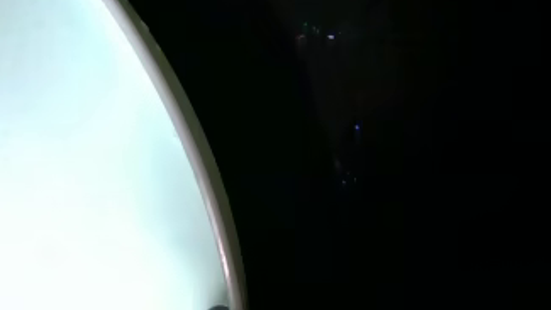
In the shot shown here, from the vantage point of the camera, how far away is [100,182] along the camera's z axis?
0.10 m

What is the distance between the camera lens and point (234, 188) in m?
0.10

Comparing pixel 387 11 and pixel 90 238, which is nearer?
pixel 387 11

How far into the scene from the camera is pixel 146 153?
0.310 feet

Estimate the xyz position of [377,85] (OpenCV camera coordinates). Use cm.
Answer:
(1.5, -1.1, 8.6)

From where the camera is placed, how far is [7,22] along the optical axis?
9.7 cm

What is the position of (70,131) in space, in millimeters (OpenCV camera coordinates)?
(-38, -4, 99)

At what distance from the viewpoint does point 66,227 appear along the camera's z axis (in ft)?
0.34

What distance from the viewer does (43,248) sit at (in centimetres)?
10.7

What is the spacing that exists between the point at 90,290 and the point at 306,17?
0.216 ft

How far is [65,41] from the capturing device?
9.4 cm

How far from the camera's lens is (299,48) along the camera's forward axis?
8.8 centimetres

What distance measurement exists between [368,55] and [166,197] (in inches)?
1.63

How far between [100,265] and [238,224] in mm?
29

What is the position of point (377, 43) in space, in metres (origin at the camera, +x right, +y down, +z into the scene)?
(0.015, -0.017, 0.084)

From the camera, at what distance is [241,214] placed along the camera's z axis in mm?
97

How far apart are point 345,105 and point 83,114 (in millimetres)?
46
